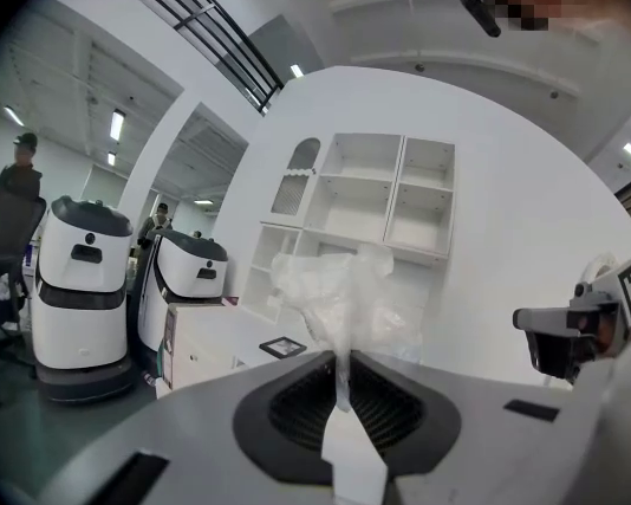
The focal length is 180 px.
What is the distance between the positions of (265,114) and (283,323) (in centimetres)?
260.5

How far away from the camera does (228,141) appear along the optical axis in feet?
6.72

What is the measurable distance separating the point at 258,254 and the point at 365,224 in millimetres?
645

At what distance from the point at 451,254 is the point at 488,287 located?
0.892 ft

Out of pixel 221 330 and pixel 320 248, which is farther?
pixel 320 248

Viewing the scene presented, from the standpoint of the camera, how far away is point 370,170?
1075 millimetres

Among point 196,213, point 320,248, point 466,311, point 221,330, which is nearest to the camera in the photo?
point 221,330

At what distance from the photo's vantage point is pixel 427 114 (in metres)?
1.04

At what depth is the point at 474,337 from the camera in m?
0.64

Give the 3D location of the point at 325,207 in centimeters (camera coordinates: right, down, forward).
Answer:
(5.8, -27.3, 106.3)

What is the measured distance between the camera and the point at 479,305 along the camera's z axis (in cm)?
67.0

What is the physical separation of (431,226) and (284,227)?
2.643 feet

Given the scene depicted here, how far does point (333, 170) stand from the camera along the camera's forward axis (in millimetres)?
1053

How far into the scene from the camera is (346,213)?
3.535 feet

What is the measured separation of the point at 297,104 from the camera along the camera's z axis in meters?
1.75

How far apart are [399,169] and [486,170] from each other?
674mm

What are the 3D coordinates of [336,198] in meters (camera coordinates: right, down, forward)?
(0.130, -0.356, 1.130)

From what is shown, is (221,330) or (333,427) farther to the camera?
(221,330)

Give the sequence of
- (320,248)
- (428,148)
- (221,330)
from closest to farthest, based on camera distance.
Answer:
(221,330) < (428,148) < (320,248)

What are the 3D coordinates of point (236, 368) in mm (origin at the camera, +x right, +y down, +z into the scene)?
(-254, 356, 476)

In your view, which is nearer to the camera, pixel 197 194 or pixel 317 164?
pixel 317 164

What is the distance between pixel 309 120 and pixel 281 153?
1.457 feet

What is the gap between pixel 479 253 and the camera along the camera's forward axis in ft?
2.38
